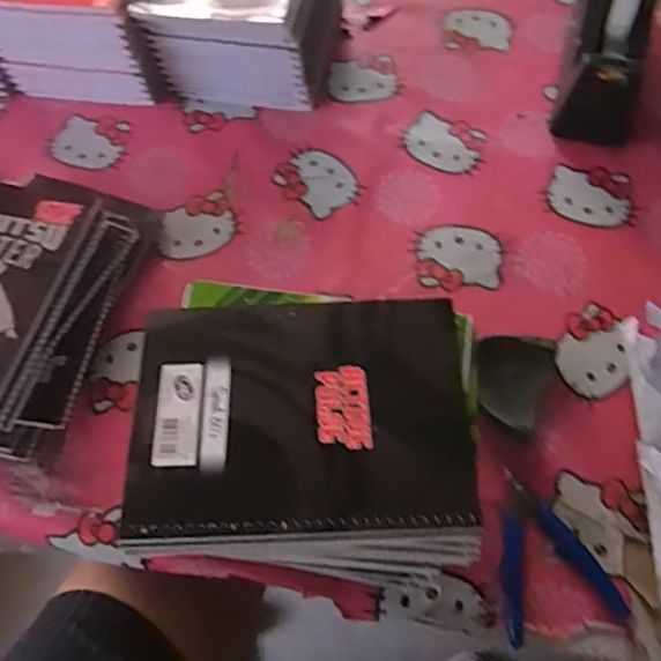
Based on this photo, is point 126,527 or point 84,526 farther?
point 84,526

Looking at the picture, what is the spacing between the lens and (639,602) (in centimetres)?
47.0

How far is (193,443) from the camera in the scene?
0.388 m

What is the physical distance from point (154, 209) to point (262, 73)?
7.20 inches

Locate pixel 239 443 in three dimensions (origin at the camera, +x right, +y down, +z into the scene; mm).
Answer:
(-53, 66, 388)

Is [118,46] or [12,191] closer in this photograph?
[12,191]

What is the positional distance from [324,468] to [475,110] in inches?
18.64

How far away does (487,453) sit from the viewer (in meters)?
0.526

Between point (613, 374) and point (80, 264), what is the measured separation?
452mm

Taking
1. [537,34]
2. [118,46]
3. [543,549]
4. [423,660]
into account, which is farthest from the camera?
[423,660]

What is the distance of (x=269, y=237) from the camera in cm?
63.2

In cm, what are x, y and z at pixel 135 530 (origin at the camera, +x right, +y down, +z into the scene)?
(-10.7, 11.0, 36.3)

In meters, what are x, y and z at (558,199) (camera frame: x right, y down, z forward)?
(0.221, -0.127, 0.641)

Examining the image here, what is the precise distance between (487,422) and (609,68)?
13.70 inches

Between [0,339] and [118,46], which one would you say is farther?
[118,46]

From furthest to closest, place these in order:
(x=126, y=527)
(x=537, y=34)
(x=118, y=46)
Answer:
(x=537, y=34) → (x=118, y=46) → (x=126, y=527)

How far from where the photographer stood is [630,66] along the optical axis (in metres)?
0.606

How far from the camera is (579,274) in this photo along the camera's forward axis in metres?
0.608

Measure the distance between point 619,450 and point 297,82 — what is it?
469 millimetres

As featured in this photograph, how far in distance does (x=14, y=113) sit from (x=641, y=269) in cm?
66.5

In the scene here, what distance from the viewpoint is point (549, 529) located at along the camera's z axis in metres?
0.499

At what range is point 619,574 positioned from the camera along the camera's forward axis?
48.1cm

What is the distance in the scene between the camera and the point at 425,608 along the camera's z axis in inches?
18.72
